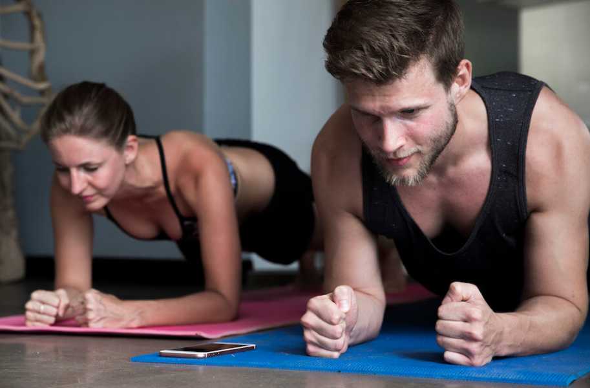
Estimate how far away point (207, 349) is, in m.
1.968
